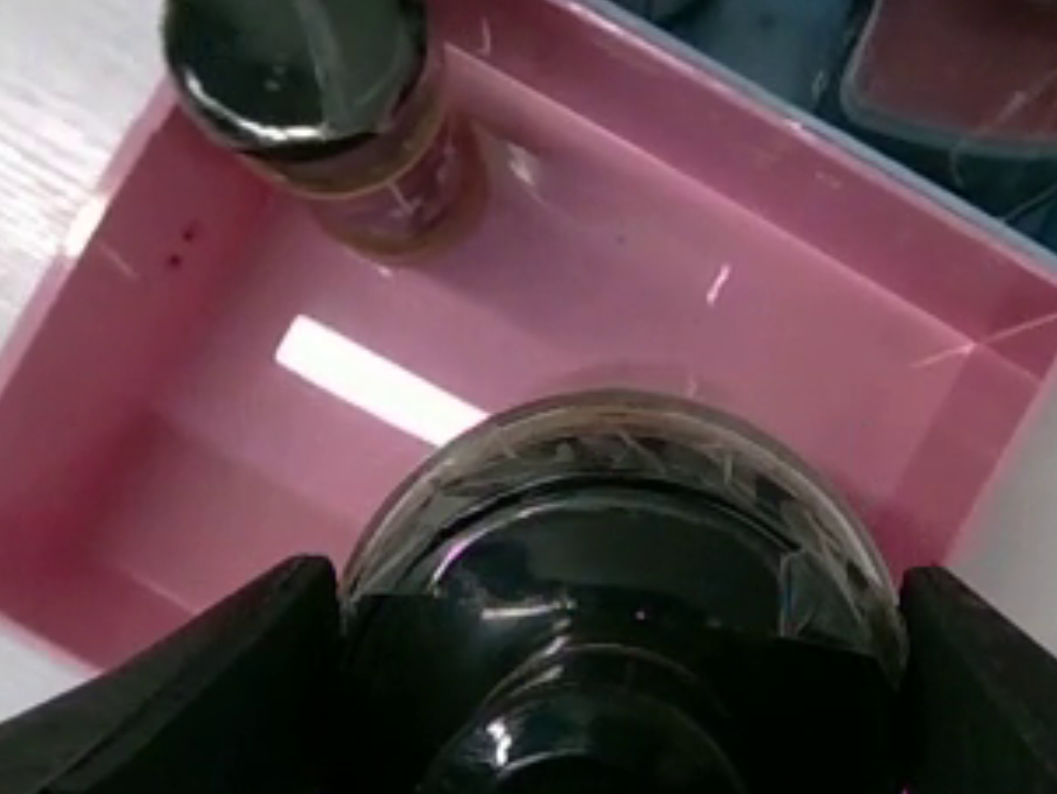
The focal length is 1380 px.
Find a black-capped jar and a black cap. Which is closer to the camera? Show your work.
Black-capped jar: pixel (617, 739), depth ≈ 9.8 cm
Black cap: pixel (299, 8), depth ≈ 20.9 cm
Compare the depths: 9.8 < 20.9
Closer: black-capped jar
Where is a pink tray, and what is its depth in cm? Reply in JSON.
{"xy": [211, 390], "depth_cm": 31.0}
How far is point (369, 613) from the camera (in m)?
0.125
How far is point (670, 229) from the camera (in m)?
0.316
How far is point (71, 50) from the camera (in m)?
0.313
